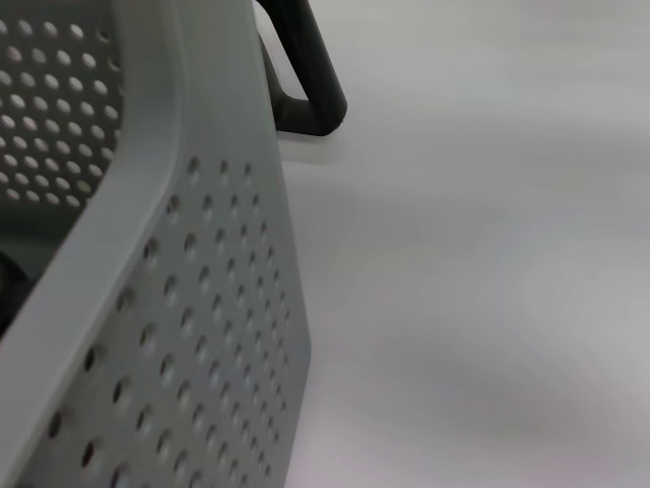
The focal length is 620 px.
As far as I can tell, the surface at [584, 324] is 238 millimeters from the camera.
Relative to the camera, the surface at [529, 85] sits at a depth of 335 millimeters.
The distance between the lens and the surface at [308, 229] is 286 millimeters.
Ranking the surface at [432, 386] and the surface at [193, 25] by depth, the farther comes out as the surface at [432, 386].
From the viewpoint of this photo, the surface at [144, 308] is 102 millimeters away.
The surface at [369, 239] is at a depth of 278 millimeters.
Going straight from the surface at [369, 239] to the surface at [308, 229] covers 29 millimeters.
Measured point to point, the surface at [432, 386] and the surface at [584, 324] are 64 millimeters apart.
